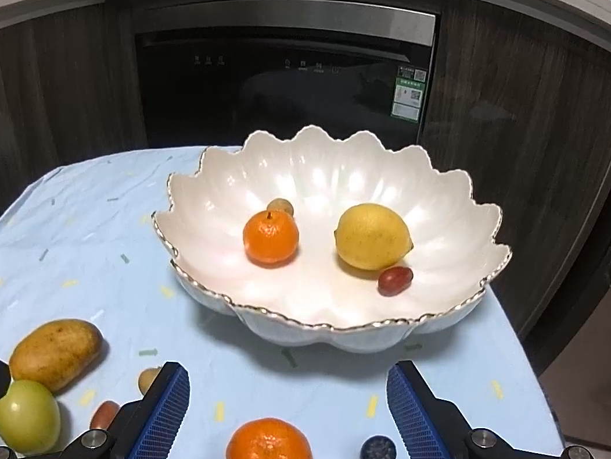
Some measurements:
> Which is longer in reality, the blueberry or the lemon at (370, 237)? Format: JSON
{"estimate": "lemon"}
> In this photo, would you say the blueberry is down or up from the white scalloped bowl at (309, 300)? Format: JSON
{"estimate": "down"}
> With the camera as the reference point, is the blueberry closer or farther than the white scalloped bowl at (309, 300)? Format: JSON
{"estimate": "closer"}
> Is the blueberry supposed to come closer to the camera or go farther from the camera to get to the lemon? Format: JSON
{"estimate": "farther"}
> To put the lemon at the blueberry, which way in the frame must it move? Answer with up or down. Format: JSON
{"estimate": "down"}
